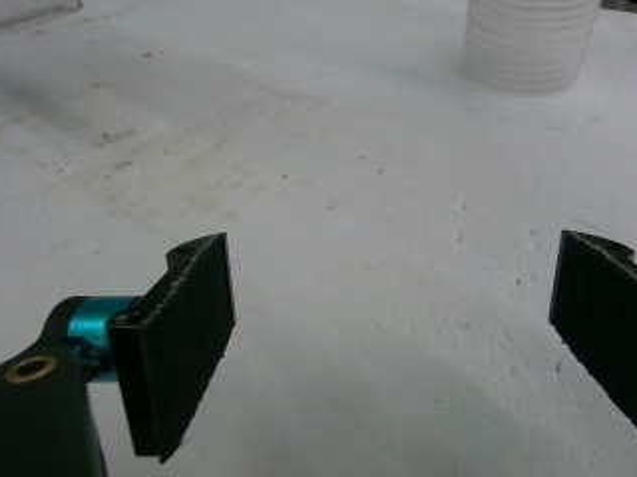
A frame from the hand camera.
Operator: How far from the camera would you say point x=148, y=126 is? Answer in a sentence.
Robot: Point x=148, y=126 lies at roughly 24.8 cm from the camera.
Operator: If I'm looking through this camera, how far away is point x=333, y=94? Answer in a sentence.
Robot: In camera coordinates, point x=333, y=94 has a depth of 25.7 cm.
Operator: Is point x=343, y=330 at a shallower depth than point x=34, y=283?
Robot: Yes.
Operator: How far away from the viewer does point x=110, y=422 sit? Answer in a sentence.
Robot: The distance from the camera to point x=110, y=422 comes out to 12.4 cm.
